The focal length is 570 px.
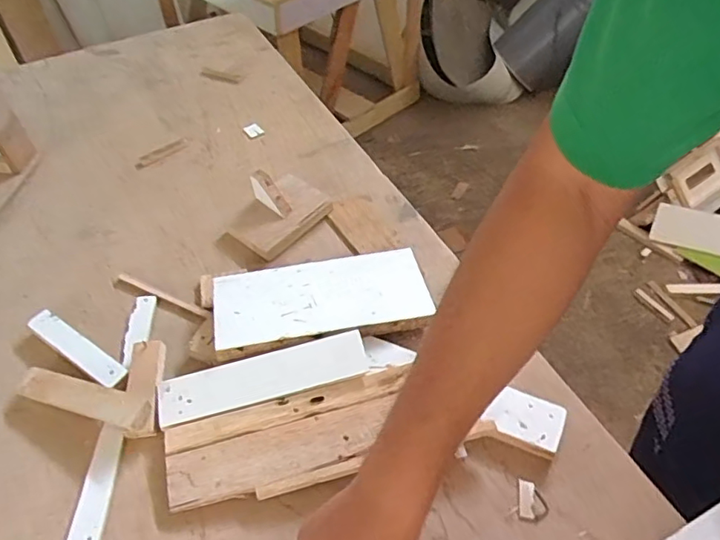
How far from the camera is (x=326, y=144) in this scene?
82.1 cm

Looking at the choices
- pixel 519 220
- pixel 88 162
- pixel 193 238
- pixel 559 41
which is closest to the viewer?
pixel 519 220

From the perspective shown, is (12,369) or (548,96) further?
(548,96)

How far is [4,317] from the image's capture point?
0.634 m

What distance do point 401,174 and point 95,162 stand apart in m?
1.238

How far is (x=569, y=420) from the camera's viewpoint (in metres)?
0.527

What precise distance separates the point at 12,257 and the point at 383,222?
0.453 meters

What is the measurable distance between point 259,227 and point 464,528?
1.326 feet

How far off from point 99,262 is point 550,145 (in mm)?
545

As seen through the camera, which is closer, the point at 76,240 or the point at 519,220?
the point at 519,220

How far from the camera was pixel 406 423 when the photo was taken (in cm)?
37.0

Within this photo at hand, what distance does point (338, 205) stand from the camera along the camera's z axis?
0.721 meters

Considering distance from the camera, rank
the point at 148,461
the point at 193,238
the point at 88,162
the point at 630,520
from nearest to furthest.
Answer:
the point at 630,520
the point at 148,461
the point at 193,238
the point at 88,162

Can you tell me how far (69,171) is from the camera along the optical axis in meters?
0.809

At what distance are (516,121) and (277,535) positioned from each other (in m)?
1.906

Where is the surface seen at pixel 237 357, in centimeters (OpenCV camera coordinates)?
(-11.8, 8.5, 55.0)

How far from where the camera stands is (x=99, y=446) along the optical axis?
52.4cm

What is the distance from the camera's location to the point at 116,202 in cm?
75.1

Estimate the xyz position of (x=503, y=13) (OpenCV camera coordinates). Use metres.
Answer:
(0.642, -1.147, 2.549)

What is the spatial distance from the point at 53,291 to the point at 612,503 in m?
0.620

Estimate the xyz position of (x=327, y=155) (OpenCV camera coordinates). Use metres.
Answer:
(-0.045, -0.161, 0.799)

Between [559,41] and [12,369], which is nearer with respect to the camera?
[12,369]

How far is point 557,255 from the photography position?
0.366 metres
